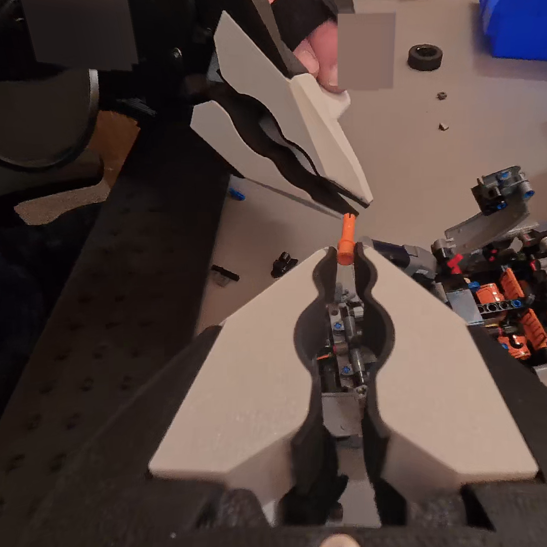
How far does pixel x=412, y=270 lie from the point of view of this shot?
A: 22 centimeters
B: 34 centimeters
A
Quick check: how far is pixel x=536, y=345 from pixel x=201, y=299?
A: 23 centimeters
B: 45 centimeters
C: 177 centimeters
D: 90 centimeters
A
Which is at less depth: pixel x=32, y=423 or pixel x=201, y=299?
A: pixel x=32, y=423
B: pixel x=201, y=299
A
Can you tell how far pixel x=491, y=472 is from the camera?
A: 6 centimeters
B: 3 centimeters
A
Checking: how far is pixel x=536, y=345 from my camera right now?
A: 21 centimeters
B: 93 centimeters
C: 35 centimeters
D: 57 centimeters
A
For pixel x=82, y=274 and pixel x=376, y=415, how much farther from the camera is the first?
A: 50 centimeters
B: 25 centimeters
B
